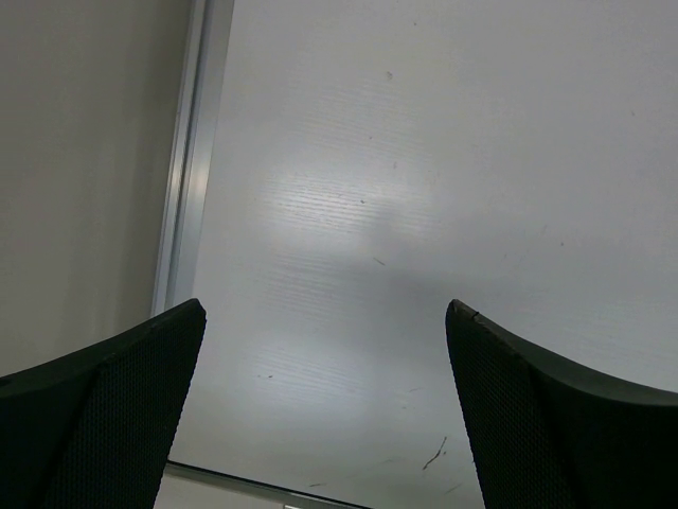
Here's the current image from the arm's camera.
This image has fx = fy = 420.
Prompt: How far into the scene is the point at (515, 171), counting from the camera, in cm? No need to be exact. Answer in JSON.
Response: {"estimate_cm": 37}

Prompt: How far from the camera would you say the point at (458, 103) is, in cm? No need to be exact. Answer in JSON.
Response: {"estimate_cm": 37}

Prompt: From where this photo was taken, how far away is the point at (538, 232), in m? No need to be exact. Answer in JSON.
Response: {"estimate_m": 0.37}

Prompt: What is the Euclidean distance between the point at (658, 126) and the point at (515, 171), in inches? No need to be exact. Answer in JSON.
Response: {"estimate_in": 5}

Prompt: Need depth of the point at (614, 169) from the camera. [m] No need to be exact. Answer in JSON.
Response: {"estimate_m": 0.36}

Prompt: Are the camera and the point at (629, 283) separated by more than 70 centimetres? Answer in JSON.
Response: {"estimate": false}

